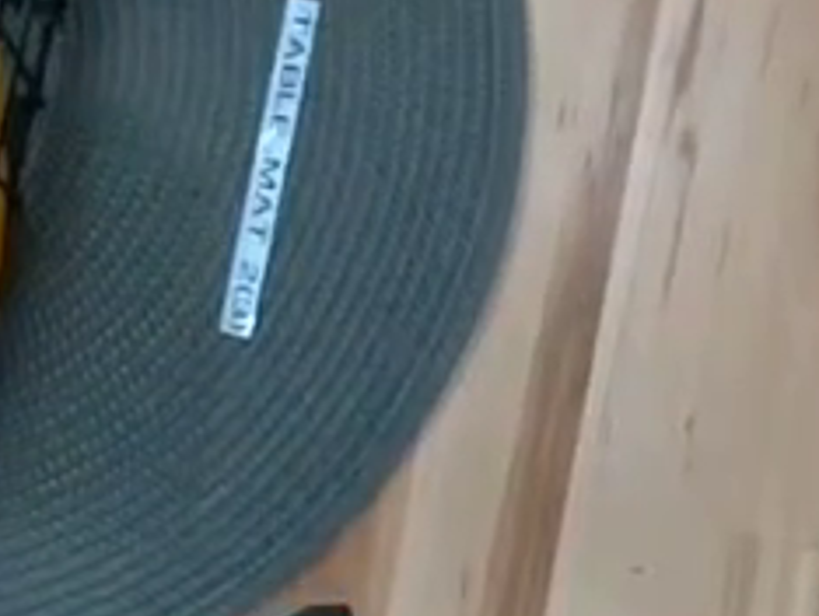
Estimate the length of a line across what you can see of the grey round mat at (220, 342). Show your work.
Real span ≈ 12.3 cm
Endpoints: (19, 240), (412, 440)
Span in pixels = √((412 − 19)² + (440 − 240)²) = 441 px
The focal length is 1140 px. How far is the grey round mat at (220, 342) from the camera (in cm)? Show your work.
Depth = focal length × real span ÷ span in pixels = 1140 × 12.3 ÷ 441 = 31.8 cm
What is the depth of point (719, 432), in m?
0.326
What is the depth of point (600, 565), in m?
0.324
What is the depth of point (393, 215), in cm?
32.0
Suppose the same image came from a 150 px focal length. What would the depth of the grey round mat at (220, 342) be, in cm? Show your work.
Depth = focal length × real span ÷ span in pixels = 150 × 12.3 ÷ 441 = 4.2 cm
